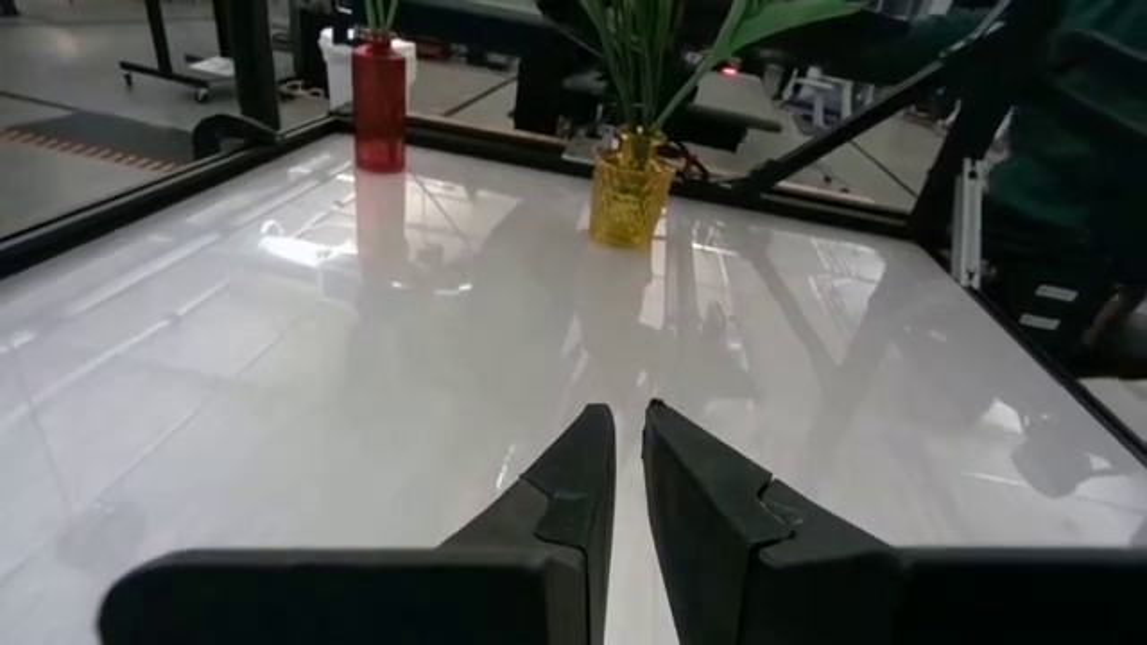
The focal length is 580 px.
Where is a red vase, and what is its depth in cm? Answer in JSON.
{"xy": [377, 63], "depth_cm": 57.6}
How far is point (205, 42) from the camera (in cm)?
413.8
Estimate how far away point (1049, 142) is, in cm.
68.8
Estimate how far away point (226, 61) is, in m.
3.819
